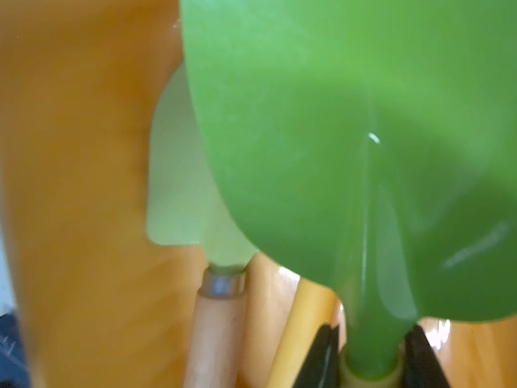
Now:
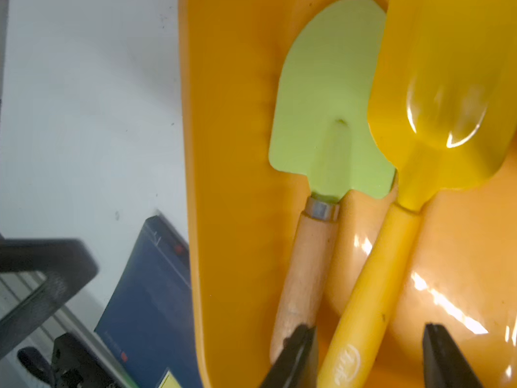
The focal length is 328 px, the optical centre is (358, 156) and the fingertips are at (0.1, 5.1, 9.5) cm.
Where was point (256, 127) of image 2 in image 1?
[127, 196]
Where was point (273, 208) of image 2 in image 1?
[162, 290]
